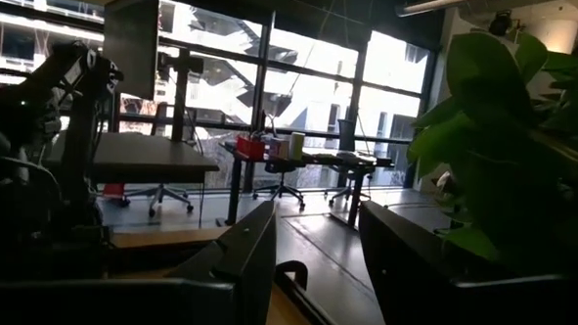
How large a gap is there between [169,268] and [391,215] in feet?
2.25

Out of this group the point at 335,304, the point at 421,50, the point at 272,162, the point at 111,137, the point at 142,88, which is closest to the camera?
the point at 142,88

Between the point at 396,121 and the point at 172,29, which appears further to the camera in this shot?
the point at 396,121

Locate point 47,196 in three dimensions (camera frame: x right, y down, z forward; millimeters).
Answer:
(-262, 37, 345)

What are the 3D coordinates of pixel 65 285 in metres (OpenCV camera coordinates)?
(-0.025, 0.014, 0.036)

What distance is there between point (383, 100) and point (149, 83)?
4167 mm

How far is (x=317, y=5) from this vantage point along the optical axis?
3.76 m

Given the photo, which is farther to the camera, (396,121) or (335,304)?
(396,121)

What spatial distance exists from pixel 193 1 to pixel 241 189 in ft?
6.76

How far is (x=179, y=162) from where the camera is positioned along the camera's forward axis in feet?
3.36

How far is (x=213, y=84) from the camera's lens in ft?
11.49

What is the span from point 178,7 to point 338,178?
2.83 metres

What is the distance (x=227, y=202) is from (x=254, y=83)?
140.2 cm

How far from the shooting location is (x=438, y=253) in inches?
2.67

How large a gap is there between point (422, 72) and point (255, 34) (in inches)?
106.83

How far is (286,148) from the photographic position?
8.720 feet

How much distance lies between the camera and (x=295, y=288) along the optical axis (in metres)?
0.64

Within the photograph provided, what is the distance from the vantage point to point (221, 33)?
3454 millimetres

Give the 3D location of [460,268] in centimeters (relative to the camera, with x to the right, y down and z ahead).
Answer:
(3.3, 2.1, 6.1)

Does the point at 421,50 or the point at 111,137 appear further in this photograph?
the point at 421,50

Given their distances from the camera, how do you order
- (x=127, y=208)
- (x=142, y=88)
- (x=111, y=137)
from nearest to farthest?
(x=142, y=88) → (x=111, y=137) → (x=127, y=208)

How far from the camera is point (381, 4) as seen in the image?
412.0cm

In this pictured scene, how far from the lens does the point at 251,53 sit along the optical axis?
11.939 feet
